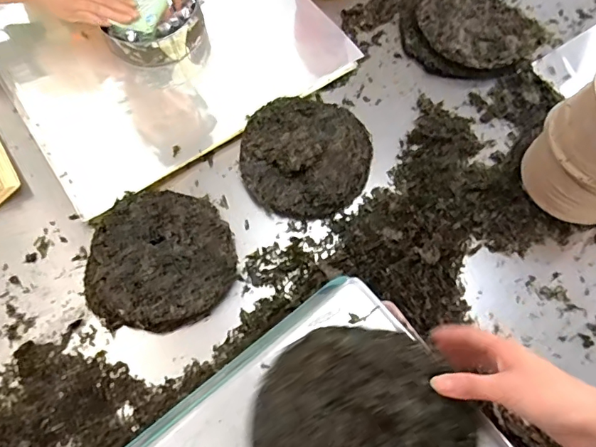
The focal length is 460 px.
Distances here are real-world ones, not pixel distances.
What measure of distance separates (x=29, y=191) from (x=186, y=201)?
0.837 feet

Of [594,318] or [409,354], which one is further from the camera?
[594,318]

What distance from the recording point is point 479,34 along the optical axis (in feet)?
2.560

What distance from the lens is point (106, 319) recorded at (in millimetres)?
622

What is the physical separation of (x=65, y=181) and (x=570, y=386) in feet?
2.235

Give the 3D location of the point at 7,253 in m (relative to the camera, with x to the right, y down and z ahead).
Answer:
(-0.424, 0.043, 0.671)

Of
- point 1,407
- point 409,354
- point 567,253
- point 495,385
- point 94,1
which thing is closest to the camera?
point 495,385

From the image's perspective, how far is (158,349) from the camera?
0.613 m

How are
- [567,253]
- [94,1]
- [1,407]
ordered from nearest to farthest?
1. [1,407]
2. [567,253]
3. [94,1]

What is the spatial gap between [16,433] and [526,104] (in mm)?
861

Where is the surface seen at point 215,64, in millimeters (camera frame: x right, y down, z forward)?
(-185, -358, 1036)

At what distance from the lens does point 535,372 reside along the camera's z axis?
1.193 feet

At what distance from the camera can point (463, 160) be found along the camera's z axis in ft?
2.328

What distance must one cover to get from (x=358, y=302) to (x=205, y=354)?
0.254m

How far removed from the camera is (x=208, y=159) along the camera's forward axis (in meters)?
0.727

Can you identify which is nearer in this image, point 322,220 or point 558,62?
point 322,220

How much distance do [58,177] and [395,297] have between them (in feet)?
1.728

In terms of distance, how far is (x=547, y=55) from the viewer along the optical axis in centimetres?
77.8

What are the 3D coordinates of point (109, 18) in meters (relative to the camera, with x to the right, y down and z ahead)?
(-0.296, -0.323, 0.725)

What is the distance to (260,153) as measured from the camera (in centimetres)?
69.3

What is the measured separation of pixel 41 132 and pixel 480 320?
716mm

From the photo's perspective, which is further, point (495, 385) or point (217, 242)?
point (217, 242)

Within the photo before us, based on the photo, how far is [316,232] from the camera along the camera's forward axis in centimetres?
67.3
